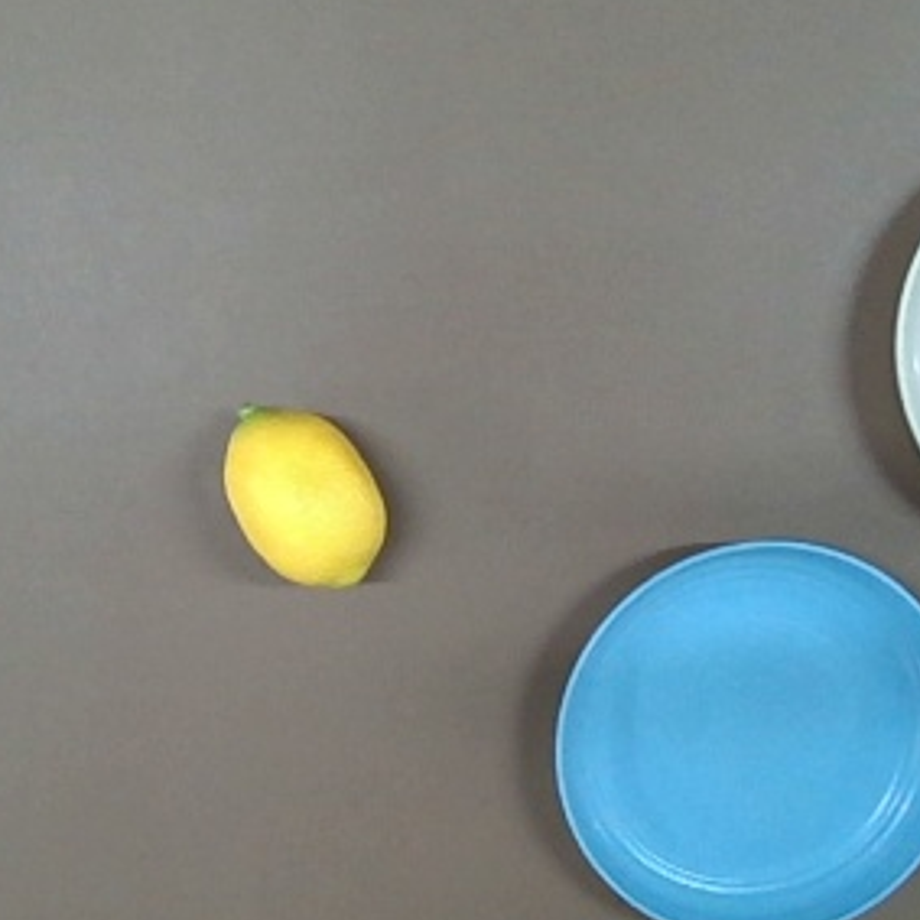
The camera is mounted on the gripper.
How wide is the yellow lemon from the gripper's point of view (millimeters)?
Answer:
68
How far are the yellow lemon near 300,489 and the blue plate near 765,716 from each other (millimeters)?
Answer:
260
